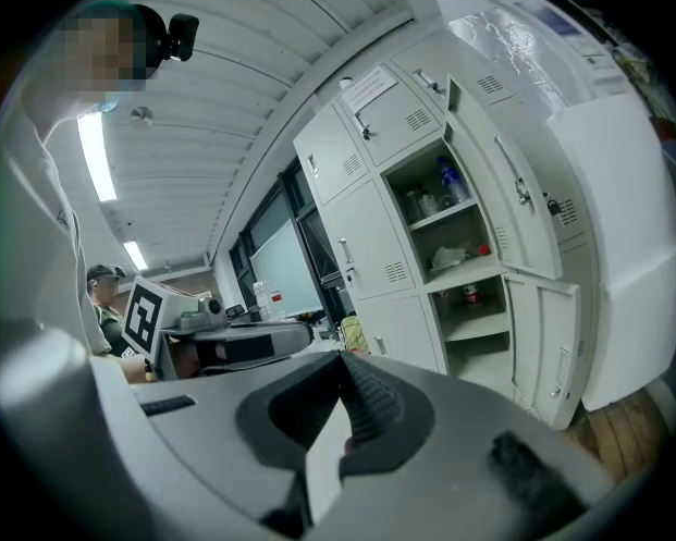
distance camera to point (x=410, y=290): 54.7 cm
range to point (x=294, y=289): 221.9 cm
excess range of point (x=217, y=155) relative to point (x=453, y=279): 107.3 cm
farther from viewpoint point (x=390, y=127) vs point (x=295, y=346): Point (x=390, y=127)
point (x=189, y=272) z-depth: 335.3 cm
